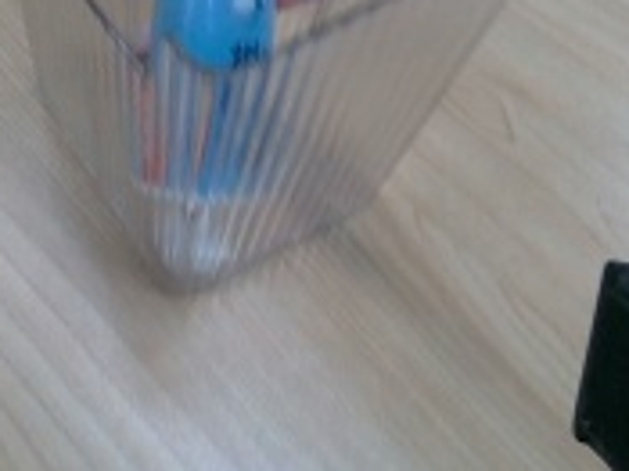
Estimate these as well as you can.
[INFO] Distance (the surface at x=576, y=314, the surface at x=113, y=246) (centimetres): 14.4
[INFO] straight-line distance the surface at x=562, y=231 to the surface at x=504, y=346 (centimetres): 5.0
[INFO] the surface at x=217, y=142 range from camera (centimetres): 18.1
[INFO] more distant of the surface at x=48, y=361 / the surface at x=562, y=231: surface at x=562, y=231
